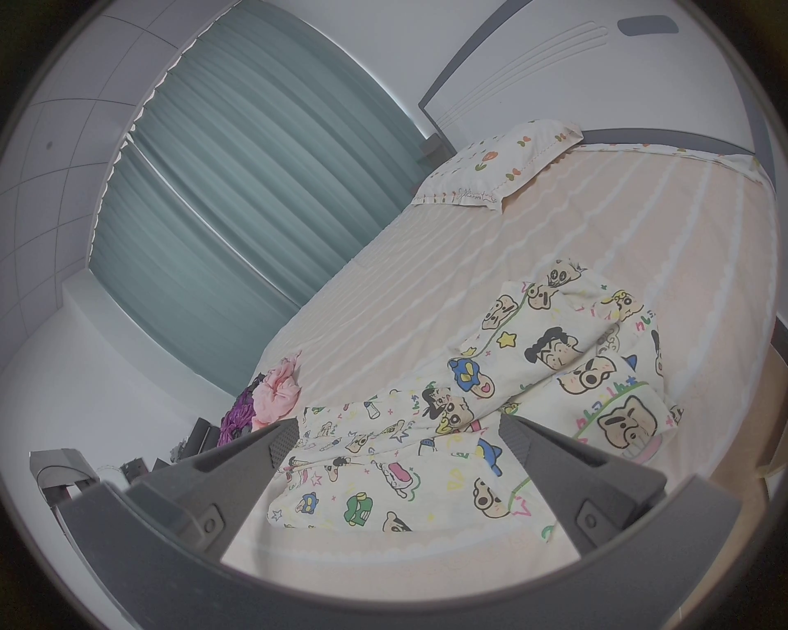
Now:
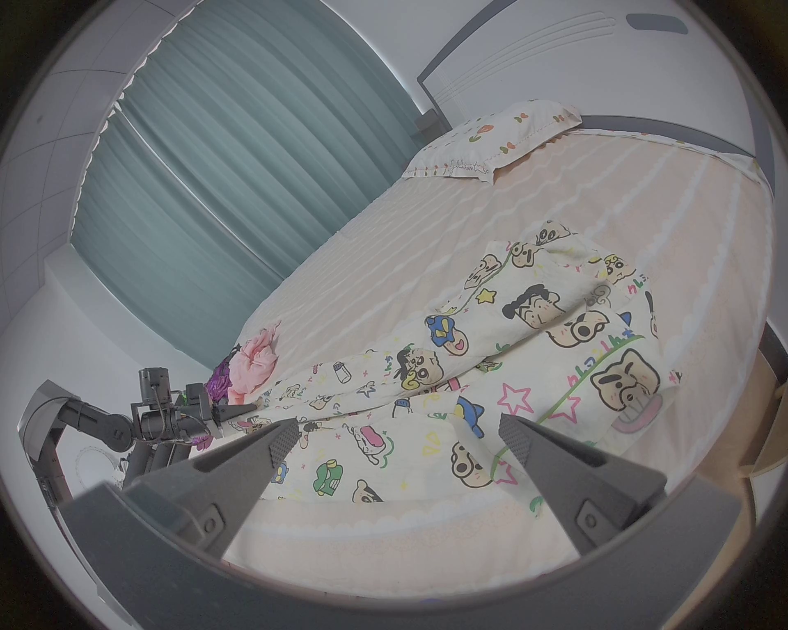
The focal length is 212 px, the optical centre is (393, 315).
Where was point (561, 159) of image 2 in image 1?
[567, 182]
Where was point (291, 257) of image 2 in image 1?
[307, 285]
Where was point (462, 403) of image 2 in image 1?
[482, 444]
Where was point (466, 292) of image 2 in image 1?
[485, 333]
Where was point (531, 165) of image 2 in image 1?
[537, 190]
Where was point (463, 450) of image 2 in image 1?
[483, 485]
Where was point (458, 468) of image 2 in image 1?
[480, 501]
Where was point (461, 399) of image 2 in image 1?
[481, 440]
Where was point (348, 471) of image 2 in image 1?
[378, 504]
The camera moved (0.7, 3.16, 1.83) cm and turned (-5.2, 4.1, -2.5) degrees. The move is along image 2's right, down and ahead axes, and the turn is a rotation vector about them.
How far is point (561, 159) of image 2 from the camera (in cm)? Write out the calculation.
Same point in image 1: (567, 182)
Lens distortion: too large to triangulate
Depth ≈ 31.0 cm
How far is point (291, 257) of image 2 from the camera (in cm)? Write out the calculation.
Same point in image 1: (307, 285)
Lens distortion: too large to triangulate
Depth ≈ 157.8 cm
